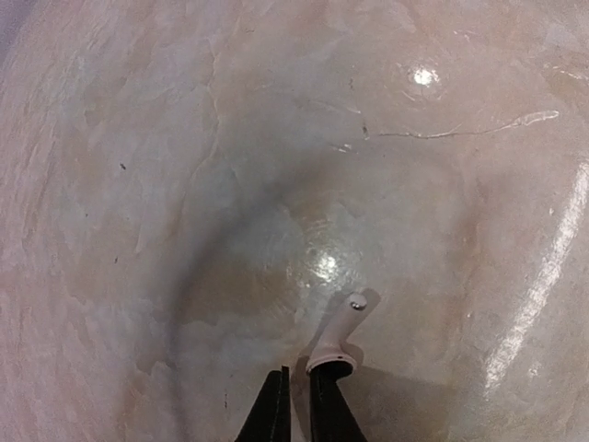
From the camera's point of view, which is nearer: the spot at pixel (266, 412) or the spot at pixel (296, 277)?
The spot at pixel (266, 412).
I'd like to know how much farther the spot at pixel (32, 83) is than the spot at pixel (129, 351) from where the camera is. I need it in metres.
0.083 metres.
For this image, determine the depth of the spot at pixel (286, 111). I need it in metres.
0.115 metres.
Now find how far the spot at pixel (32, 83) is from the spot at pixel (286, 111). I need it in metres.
0.275 metres.
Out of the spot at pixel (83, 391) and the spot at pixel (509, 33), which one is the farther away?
The spot at pixel (83, 391).
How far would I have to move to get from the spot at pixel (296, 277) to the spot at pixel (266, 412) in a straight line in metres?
0.048 metres.
